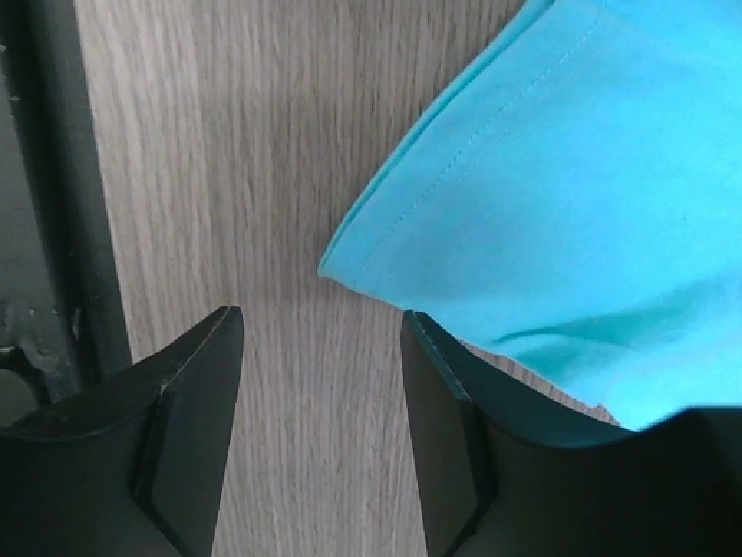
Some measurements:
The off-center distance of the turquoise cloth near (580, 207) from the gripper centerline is 3.0 inches to the right.
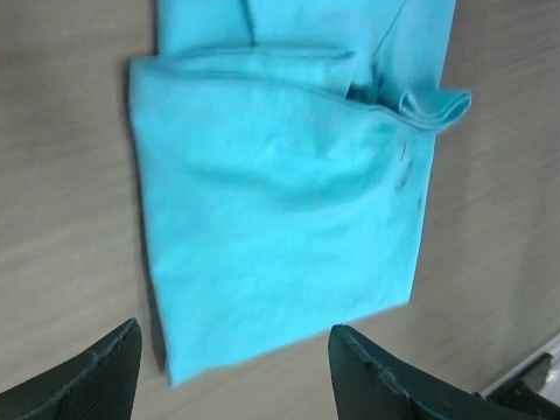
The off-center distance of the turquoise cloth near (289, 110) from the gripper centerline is 1.1 inches to the right.
